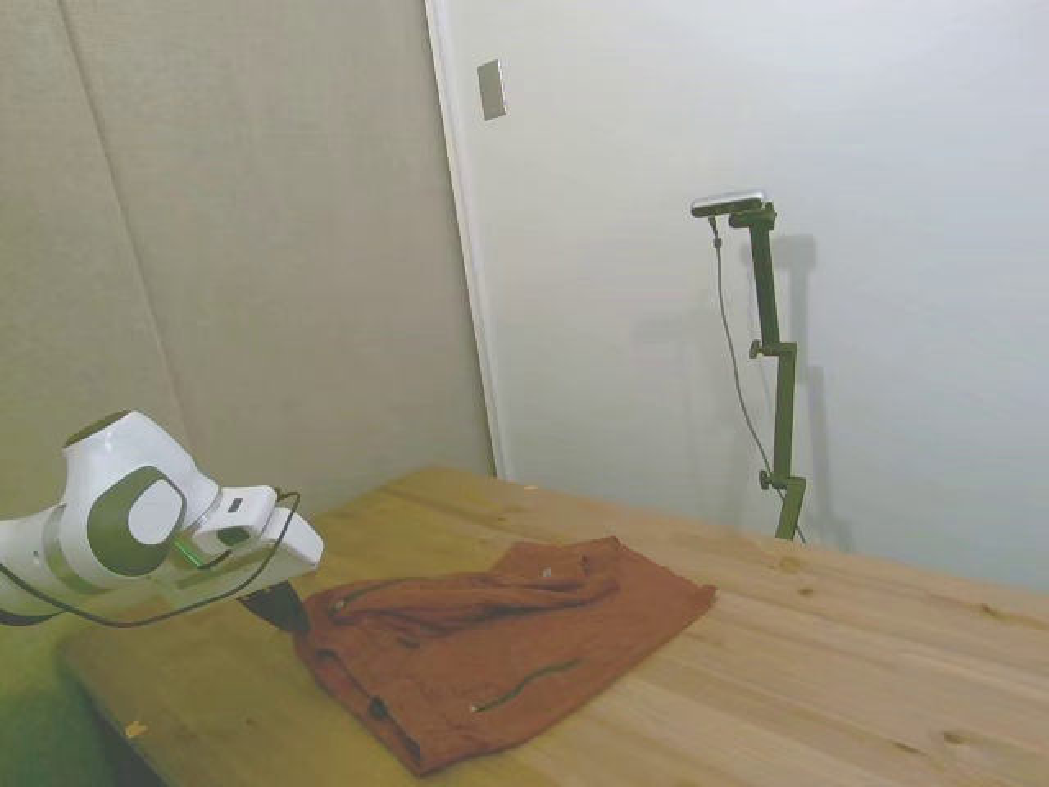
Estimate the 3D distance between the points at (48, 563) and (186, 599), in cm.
21.6
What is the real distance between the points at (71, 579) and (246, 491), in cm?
18.4
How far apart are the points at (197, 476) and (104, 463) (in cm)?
10.3
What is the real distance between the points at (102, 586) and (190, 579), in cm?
16.3
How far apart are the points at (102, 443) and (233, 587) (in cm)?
23.1
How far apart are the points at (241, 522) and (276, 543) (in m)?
0.046
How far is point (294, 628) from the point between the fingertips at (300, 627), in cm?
0.9
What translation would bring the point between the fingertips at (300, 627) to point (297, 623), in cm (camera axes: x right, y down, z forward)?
0.3, -1.1, -2.0
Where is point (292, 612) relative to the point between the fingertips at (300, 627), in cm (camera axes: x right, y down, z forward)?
0.0, -2.8, -2.8
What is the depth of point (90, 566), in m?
0.565
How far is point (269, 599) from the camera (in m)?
0.768
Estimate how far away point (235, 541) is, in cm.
68.8
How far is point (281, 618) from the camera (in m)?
0.790
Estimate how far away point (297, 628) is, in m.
0.796
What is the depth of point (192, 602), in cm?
76.1
